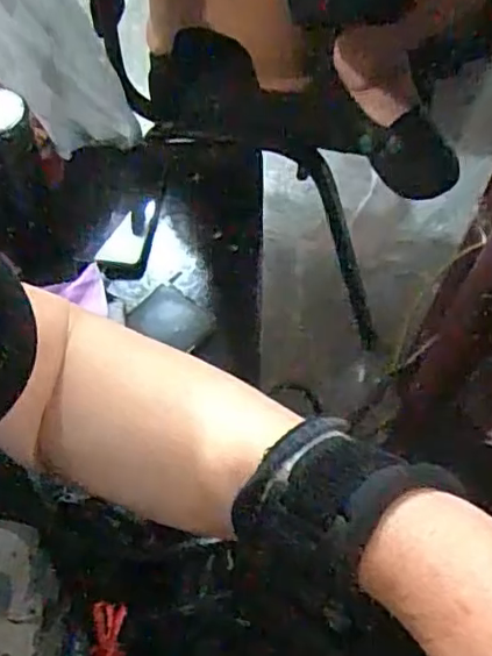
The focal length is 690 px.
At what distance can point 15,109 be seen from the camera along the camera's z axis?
62.8 centimetres

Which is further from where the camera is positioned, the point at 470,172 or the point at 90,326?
the point at 470,172

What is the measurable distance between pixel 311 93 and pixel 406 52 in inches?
8.14

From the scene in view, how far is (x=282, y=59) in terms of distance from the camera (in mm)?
895

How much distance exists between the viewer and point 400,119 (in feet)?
2.807

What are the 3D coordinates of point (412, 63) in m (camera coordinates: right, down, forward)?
(0.171, -0.275, 0.759)

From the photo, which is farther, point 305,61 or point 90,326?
point 305,61

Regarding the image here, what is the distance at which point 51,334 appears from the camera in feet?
1.049

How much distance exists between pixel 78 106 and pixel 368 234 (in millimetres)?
774

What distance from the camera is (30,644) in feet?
0.965

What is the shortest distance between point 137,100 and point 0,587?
0.837m

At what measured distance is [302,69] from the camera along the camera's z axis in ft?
2.958

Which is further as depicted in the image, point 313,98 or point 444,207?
point 444,207

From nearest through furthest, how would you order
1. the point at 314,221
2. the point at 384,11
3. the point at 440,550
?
the point at 440,550 < the point at 384,11 < the point at 314,221

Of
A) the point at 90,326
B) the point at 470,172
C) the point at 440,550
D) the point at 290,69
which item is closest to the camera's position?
the point at 440,550

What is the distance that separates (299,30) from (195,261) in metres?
0.292

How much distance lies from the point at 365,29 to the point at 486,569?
26.06 inches

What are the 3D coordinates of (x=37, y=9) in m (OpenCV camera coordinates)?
(-0.228, -0.346, 0.763)

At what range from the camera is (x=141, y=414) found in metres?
0.296

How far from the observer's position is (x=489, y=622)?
0.202 meters

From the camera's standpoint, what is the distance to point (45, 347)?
0.321m

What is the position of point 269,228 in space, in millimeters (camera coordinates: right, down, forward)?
(44, -199, 1426)
